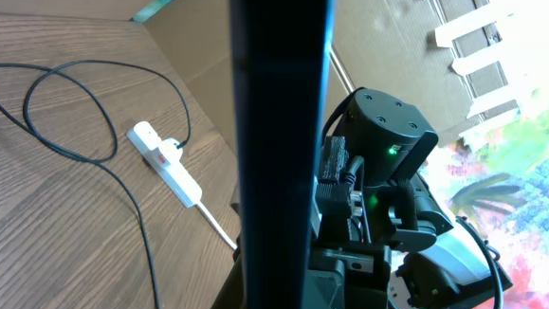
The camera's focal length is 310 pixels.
Operator: Pick the farther one: the phone near <282, 131> or the spot at pixel <100, 17>.
Robot: spot at pixel <100, 17>
Operator: How much is the distance from the spot at pixel <403, 137> to the phone near <282, 131>, in inches? Number only.
Robot: 7.4
Operator: Which one is closer to the lens, the spot at pixel <169, 176> or the spot at pixel <123, 275>, in this image?
Robot: spot at pixel <123, 275>
Operator: depth of the spot at pixel <200, 200>
(in inches) Number only.
Robot: 28.7
